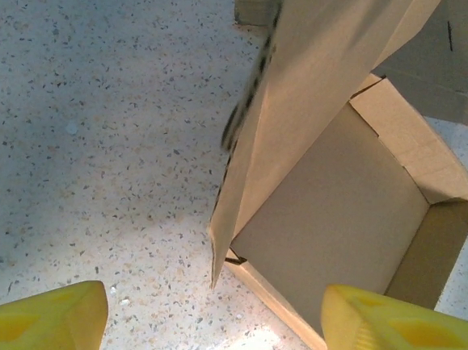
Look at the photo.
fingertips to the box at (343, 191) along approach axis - 18 centimeters.
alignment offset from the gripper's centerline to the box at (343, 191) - 11 centimeters right, 6 centimeters down.
